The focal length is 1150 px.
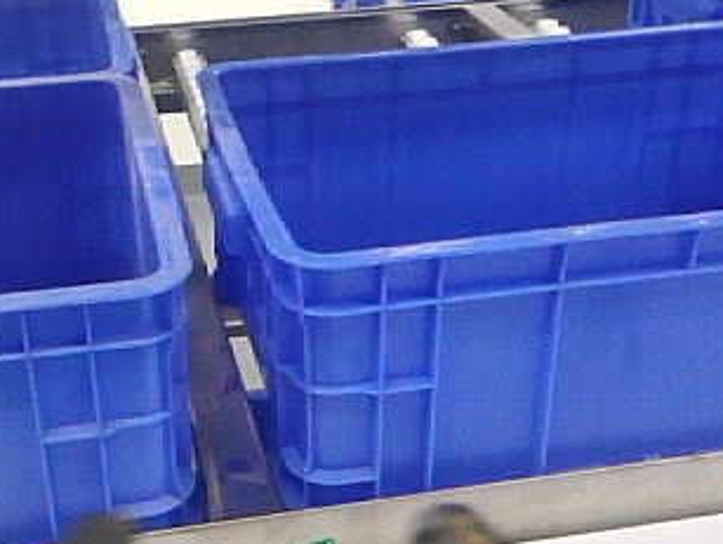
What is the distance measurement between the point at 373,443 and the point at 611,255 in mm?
153

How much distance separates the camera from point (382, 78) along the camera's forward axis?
0.832 metres

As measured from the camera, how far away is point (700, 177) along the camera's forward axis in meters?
0.927

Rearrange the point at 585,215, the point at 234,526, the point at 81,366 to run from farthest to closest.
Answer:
the point at 585,215
the point at 234,526
the point at 81,366

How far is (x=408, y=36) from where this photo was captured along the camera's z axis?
4.840 ft

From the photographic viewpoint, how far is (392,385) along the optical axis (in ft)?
1.926

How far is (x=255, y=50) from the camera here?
1.429 metres

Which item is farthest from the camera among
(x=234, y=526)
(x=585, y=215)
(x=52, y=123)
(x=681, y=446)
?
(x=585, y=215)

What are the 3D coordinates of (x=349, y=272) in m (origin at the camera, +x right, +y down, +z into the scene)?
(-0.006, 0.000, 0.549)

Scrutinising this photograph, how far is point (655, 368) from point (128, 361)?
0.921 ft

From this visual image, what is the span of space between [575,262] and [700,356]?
4.09 inches

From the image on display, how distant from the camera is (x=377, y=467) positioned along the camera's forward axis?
1.993 ft

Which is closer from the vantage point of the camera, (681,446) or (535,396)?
(535,396)

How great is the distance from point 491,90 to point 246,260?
10.71 inches

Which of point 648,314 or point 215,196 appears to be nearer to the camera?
point 648,314

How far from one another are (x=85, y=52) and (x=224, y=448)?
21.57 inches

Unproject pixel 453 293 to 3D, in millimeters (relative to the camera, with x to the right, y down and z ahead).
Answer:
(45, 11, 570)

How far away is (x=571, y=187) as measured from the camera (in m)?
0.903

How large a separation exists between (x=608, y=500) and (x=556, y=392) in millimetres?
75

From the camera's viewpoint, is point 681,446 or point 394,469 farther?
point 681,446

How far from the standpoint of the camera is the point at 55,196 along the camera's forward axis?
800 mm

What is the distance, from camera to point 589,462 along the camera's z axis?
2.131ft

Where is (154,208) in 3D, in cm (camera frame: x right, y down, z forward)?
(-10.8, -3.3, 59.5)
